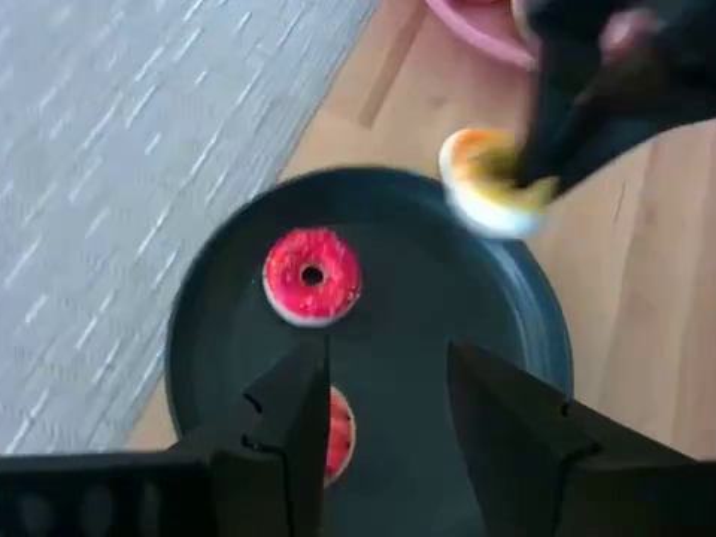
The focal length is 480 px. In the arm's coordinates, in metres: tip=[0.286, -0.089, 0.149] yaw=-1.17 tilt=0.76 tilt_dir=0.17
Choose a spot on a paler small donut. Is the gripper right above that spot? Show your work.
Paler small donut: at (342, 434)
Spot straight below the gripper: (310, 421)
Gap right in the picture ≈ 0.013 m
Gap up in the picture ≈ -0.008 m
Picture right, in the arm's axes = (cos(yaw), sin(yaw)) = (cos(-1.17), sin(-1.17)) = (0.390, -0.921)
Picture up, in the arm's axes = (-sin(yaw), cos(yaw)) = (0.921, 0.390)
Move = gap right · picture right + gap up · picture up = 0.013 · (0.390, -0.921) + (-0.008) · (0.921, 0.390) = (-0.002, -0.015) m
Goal = tip + move = (0.286, -0.089) + (-0.002, -0.015) = (0.284, -0.104) m
Length of the move = √((-0.002)² + (-0.015)²) = 0.015 m
Lined up (within 0.02 m)? 0.015 < 0.02, so yes
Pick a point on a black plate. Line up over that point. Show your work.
Black plate: at (455, 285)
Spot straight below the gripper: (310, 421)
Gap right in the picture ≈ 0.083 m
Gap up in the picture ≈ 0.078 m
Picture right, in the arm's axes = (cos(yaw), sin(yaw)) = (cos(-1.17), sin(-1.17)) = (0.390, -0.921)
Picture up, in the arm's axes = (-sin(yaw), cos(yaw)) = (0.921, 0.390)
Move = gap right · picture right + gap up · picture up = 0.083 · (0.390, -0.921) + 0.078 · (0.921, 0.390) = (0.104, -0.046) m
Goal = tip + move = (0.286, -0.089) + (0.104, -0.046) = (0.390, -0.135) m
Length of the move = √(0.104² + (-0.046)²) = 0.114 m
Lined up before the move (within 0.02 m)? 0.114 ≥ 0.02, so no
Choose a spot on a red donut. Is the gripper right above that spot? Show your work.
Red donut: at (312, 267)
Spot straight below the gripper: (310, 421)
Gap right in the picture ≈ -0.003 m
Gap up in the picture ≈ 0.080 m
Picture right, in the arm's axes = (cos(yaw), sin(yaw)) = (cos(-1.17), sin(-1.17)) = (0.390, -0.921)
Picture up, in the arm's axes = (-sin(yaw), cos(yaw)) = (0.921, 0.390)
Move = gap right · picture right + gap up · picture up = -0.003 · (0.390, -0.921) + 0.080 · (0.921, 0.390) = (0.073, 0.034) m
Goal = tip + move = (0.286, -0.089) + (0.073, 0.034) = (0.359, -0.055) m
Length of the move = √(0.073² + 0.034²) = 0.081 m
Lined up (within 0.02 m)? 0.081 ≥ 0.02, so no
